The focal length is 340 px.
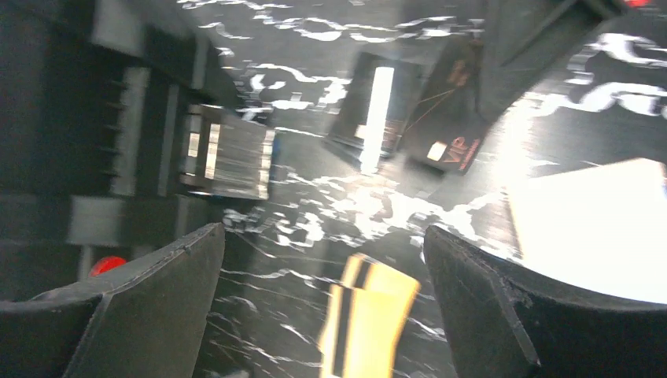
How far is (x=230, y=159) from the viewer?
0.270m

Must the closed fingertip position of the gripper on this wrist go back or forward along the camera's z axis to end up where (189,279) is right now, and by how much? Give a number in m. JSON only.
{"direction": "back", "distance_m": 0.036}

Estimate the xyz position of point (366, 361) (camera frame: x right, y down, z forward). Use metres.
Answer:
(0.032, 0.137, 0.275)

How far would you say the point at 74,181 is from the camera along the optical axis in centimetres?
17.0

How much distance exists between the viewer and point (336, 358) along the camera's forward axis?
0.281 metres

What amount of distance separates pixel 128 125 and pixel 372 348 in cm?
23.8

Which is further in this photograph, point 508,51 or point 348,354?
point 348,354

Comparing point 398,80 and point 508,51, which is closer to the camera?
point 508,51

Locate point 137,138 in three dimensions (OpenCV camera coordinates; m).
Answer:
(-0.109, -0.031, 0.194)

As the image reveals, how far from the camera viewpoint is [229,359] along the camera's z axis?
0.321 metres

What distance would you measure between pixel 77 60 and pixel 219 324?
0.250 metres

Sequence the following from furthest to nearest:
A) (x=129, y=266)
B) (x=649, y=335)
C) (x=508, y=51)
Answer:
(x=508, y=51), (x=129, y=266), (x=649, y=335)

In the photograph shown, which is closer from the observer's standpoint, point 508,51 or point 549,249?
point 508,51

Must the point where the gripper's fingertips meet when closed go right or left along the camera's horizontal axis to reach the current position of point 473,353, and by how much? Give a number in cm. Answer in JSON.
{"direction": "right", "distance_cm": 4.6}

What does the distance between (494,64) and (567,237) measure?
0.493ft

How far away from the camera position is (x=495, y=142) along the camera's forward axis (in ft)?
0.925

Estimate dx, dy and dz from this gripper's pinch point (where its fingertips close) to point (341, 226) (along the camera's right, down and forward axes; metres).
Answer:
(0.015, 0.013, 0.156)

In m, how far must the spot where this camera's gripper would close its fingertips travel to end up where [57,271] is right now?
0.134

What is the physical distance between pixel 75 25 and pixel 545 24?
0.815ft

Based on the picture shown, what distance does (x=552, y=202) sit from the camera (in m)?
0.268

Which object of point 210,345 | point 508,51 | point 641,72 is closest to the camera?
point 508,51

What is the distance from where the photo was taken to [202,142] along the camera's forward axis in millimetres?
233

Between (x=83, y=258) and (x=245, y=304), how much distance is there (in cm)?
16.8

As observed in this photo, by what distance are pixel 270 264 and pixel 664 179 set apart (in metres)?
0.322

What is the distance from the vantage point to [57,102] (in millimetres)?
159

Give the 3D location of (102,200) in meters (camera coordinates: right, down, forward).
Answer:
(-0.117, 0.004, 0.175)

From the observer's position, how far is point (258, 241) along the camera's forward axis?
32.2 centimetres
